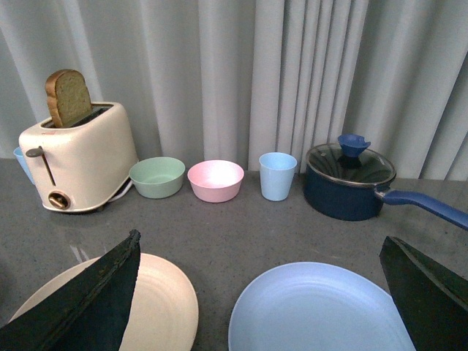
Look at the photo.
Is the target, the cream plate at column 164, row 303, left or right of where the fingers are?
The answer is left.
Need the vertical delta between the gripper's pointing axis and the cream plate at column 164, row 303 in tool coordinates.
Shift 26.6 cm down to line up.
What is the depth gap between the gripper fingertips and the light blue plate at column 321, row 311, along the approach direction only?
16.7 cm along the approach axis.
sideways move needed to align with the light blue plate at column 321, row 311?
10.6 cm to the right, more or less.
From the tips of the fingers, how far forward along the approach axis is the cream plate at column 164, row 303?
Roughly 17.4 cm ahead of the tips.
Which direction along the image's vertical axis must the gripper shift to point at the light blue plate at column 321, row 311?
Shift down, then it points at the light blue plate at column 321, row 311.
